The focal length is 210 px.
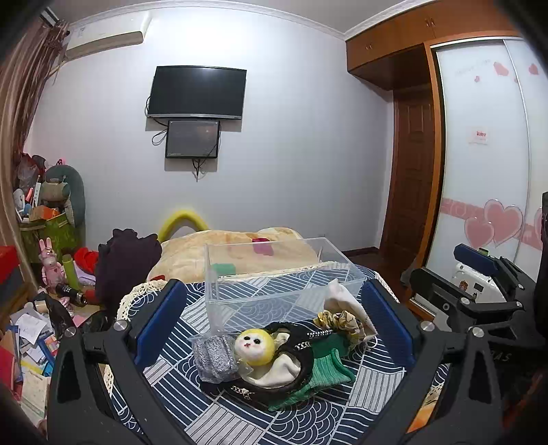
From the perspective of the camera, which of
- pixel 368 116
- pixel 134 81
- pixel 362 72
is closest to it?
pixel 134 81

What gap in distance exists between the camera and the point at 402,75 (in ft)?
4.736

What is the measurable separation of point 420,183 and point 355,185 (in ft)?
2.355

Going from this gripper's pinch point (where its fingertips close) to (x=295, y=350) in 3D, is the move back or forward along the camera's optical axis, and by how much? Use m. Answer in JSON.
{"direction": "forward", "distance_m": 0.070}

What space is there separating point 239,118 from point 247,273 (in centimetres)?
136.4

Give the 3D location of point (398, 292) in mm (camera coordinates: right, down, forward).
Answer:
(1112, 639, 1577)

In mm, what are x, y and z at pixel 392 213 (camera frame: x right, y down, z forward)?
(1351, -94, 2141)

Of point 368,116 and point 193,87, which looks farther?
point 368,116

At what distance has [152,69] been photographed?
1.119 meters

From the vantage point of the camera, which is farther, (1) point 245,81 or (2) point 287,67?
(2) point 287,67

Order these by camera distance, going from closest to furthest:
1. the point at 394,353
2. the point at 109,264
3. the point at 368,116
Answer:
1. the point at 394,353
2. the point at 109,264
3. the point at 368,116

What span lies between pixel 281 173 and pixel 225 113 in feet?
2.219

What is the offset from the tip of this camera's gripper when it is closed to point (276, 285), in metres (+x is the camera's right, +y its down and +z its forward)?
(0.004, 0.092, 0.273)

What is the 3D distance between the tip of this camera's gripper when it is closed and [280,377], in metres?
0.151

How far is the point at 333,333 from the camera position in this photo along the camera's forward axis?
251 mm

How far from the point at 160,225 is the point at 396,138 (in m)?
2.547

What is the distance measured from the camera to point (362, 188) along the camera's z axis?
211.9 centimetres

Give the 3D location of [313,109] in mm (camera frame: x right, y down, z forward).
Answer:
(349, -1012, 1686)

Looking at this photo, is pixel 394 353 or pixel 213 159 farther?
pixel 213 159

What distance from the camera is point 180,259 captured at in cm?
70.3

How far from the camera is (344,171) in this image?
1.972 m

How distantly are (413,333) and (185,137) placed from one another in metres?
1.587

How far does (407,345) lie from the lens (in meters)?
0.063

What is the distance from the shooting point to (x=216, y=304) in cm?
24.9

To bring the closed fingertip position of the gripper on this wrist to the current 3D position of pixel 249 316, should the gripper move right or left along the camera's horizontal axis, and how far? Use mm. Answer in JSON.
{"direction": "left", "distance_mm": 36}

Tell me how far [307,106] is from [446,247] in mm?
1583

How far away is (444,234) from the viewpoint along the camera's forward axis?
3.445 ft
